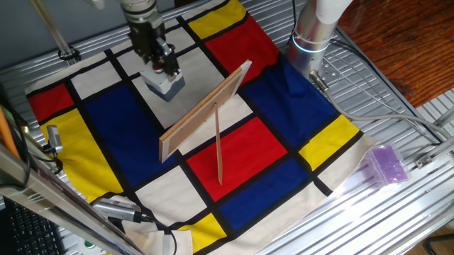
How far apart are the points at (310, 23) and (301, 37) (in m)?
0.069
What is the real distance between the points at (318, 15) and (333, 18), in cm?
4.7
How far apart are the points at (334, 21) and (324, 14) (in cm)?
6.2
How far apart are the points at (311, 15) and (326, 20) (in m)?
0.048
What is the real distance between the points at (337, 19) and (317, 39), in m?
0.082
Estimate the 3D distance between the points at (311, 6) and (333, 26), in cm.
10.2
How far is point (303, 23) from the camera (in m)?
1.008
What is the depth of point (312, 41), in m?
1.036
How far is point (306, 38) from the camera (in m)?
1.037
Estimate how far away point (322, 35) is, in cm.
101.0
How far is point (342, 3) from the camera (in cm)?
90.9
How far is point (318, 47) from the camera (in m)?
1.060
